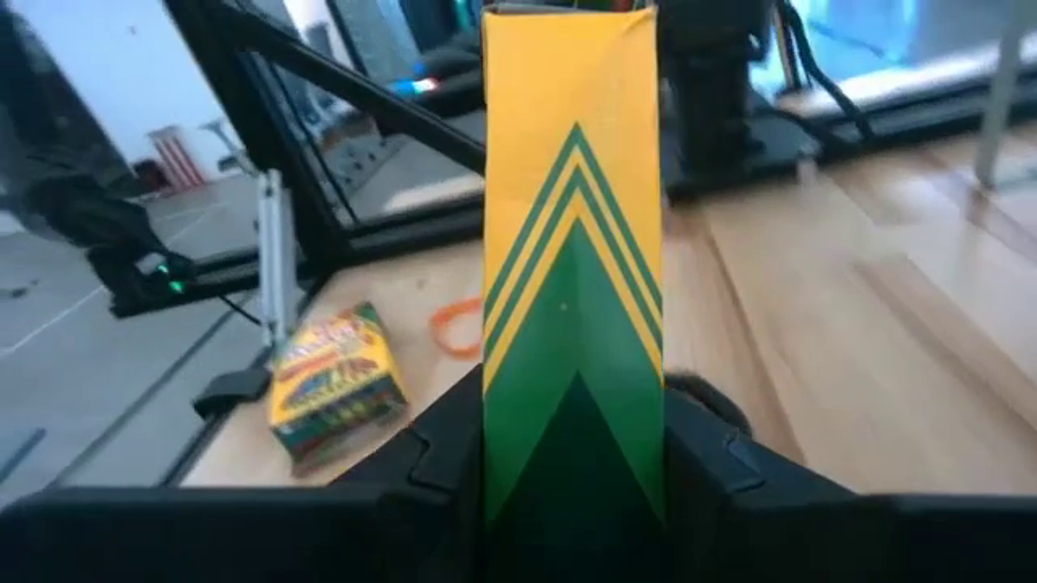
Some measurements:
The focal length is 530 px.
### Teleop here, how wide is the yellow-and-green crayon box at 336,389 so I can set the jaws?
7.5 cm

### depth of the yellow-and-green crayon box at 336,389
29.9 cm

